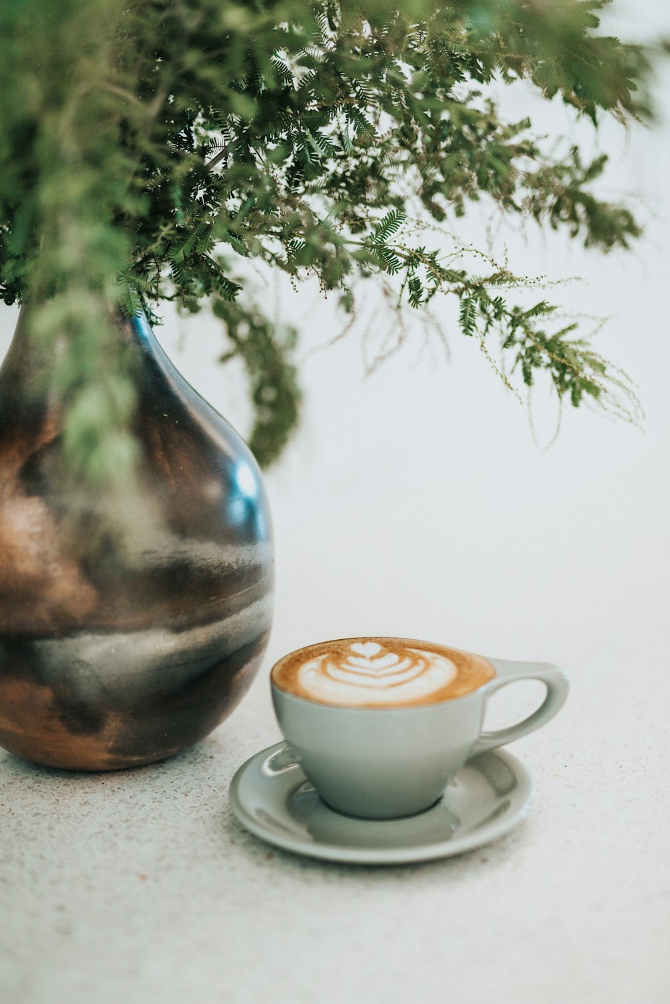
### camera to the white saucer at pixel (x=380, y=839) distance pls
approx. 61.8cm

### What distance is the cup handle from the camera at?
approx. 64.7cm

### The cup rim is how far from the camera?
approx. 59.4cm

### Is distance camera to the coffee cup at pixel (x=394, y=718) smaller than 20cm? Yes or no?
no

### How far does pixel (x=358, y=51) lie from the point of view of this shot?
approx. 62.2cm

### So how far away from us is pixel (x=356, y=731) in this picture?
approx. 59.6cm

